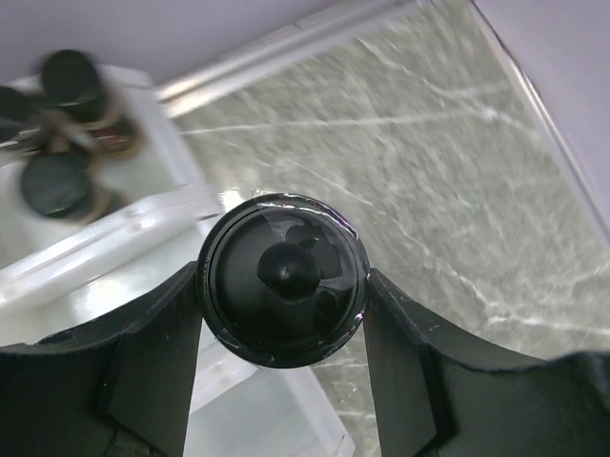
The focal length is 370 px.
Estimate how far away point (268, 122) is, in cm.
35.5
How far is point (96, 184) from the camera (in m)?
0.234
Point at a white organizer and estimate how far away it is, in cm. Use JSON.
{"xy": [67, 273], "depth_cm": 24.3}
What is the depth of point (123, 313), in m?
0.092
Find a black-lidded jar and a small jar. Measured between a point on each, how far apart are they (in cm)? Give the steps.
Black-lidded jar: at (24, 126), depth ≈ 21.8 cm
Small jar: at (74, 89), depth ≈ 22.7 cm
Difference in the image plane ≈ 3.5 cm
Depth difference = 22.7 − 21.8 = 0.9 cm
Distance = √(difference in the image plane² + depth difference²) = √(3.5² + 0.9²) = 3.6 cm
